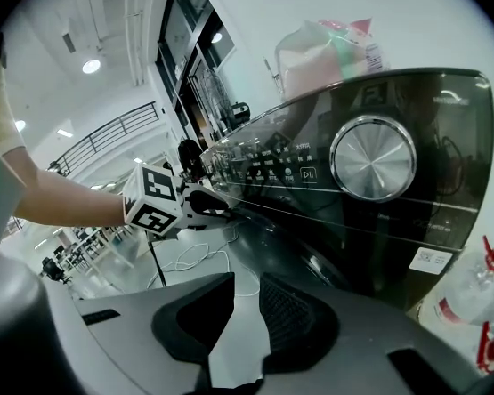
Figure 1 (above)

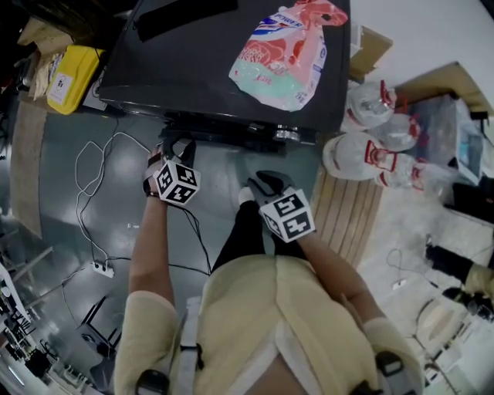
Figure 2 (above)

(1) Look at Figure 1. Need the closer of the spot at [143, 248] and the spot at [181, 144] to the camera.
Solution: the spot at [143, 248]
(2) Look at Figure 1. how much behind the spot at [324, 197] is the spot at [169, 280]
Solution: 91.5 cm
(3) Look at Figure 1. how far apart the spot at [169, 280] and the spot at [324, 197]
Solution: 146.8 cm
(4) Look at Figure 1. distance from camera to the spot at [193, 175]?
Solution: 305.1 cm
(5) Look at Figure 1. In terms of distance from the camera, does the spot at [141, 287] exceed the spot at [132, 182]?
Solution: yep
